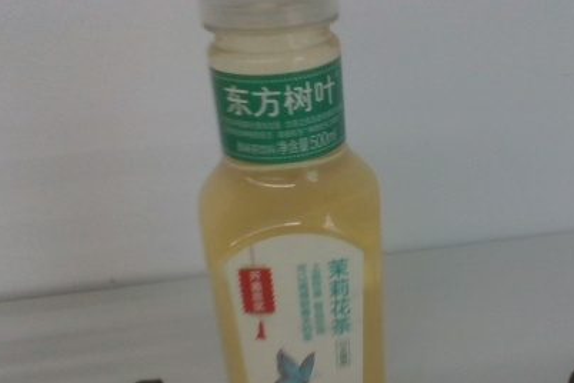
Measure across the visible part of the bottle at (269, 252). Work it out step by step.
Physical size: about 5.6 cm
Edge pixels: (205, 254), (379, 249)
Size in the image = sqrt((379 - 205)^2 + (254 - 249)^2) = 174 px
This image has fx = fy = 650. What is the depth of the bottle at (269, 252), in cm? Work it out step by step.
Distance from the camera = focal length * physical size / size in the image = 650 * 5.6 / 174 = 20.9 cm
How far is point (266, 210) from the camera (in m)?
0.197
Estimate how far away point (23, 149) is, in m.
0.357
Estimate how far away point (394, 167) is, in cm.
39.1
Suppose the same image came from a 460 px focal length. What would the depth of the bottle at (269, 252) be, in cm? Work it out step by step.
Distance from the camera = focal length * physical size / size in the image = 460 * 5.6 / 174 = 14.8 cm
